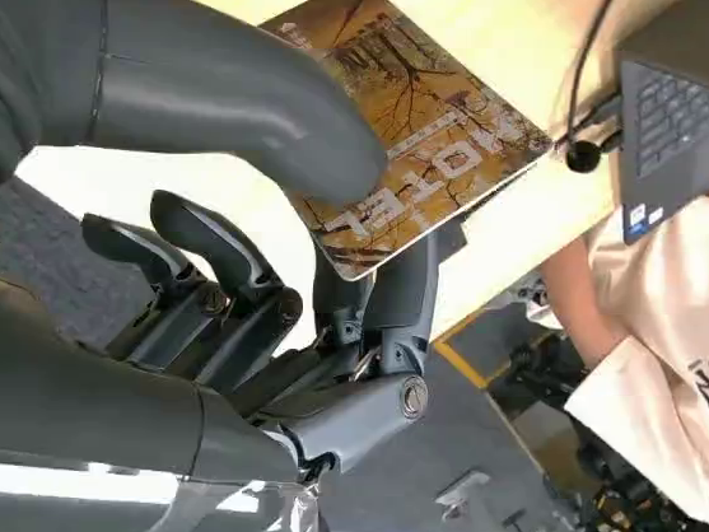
Prompt: How far does pixel [115, 205] sit from pixel [605, 152]? Give it in centimeters.
Response: 36.9 centimeters or so.

Prompt: How far does pixel [631, 54] sit from pixel [116, 182]? Give it in centimeters.
Response: 33.9 centimeters or so.

Prompt: How far does pixel [430, 21] sit from pixel [519, 42]? Give it in centimeters.
Response: 7.5 centimeters or so.

Prompt: Give me the depth of pixel [472, 257]. Give it in centimeters.
Response: Close to 49.0 centimeters.

Prompt: What distance is pixel [115, 205] from the camera at? Give it in centimeters.
Response: Roughly 29.6 centimeters from the viewpoint.

Prompt: whether pixel [116, 182] is farther from the viewer than pixel [519, 42]
Response: No

